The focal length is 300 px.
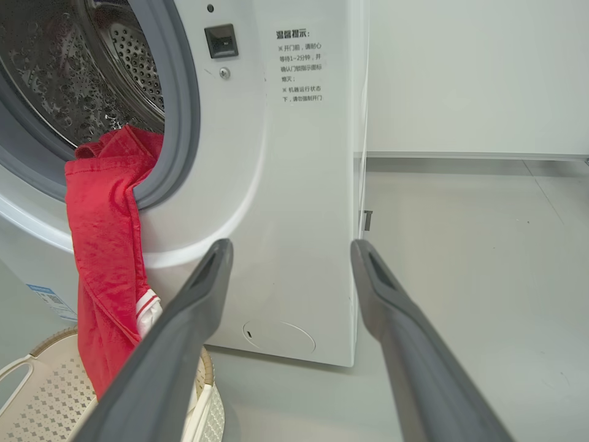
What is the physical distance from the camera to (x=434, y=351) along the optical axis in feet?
0.221

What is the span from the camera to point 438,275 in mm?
574

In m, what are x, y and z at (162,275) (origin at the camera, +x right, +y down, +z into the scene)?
(-0.163, 0.066, 0.359)

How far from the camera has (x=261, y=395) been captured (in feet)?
1.390

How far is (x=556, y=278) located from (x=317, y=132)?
0.585m

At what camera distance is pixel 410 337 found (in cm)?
7.1

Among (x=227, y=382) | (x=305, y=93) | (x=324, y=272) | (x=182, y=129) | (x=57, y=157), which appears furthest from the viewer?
(x=227, y=382)

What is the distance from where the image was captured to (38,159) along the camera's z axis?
0.337 meters

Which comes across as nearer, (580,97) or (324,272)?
(324,272)

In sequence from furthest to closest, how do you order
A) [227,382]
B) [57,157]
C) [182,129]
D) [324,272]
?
[227,382], [57,157], [324,272], [182,129]

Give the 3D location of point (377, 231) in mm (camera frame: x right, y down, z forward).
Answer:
(185, 23, 690)

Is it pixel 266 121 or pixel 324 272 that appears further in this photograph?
pixel 324 272

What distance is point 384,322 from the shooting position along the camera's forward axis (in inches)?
3.18

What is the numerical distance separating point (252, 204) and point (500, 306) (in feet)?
1.583

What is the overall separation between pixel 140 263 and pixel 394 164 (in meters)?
0.772

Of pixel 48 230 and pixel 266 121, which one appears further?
pixel 48 230

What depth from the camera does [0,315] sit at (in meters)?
0.593

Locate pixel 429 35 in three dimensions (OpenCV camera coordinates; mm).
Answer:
(270, -372, 638)

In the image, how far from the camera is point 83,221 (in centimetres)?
30.6

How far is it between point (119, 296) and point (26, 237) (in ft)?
0.569

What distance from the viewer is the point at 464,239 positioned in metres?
0.646

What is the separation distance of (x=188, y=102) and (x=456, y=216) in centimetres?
65.6

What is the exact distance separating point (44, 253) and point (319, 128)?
0.410m
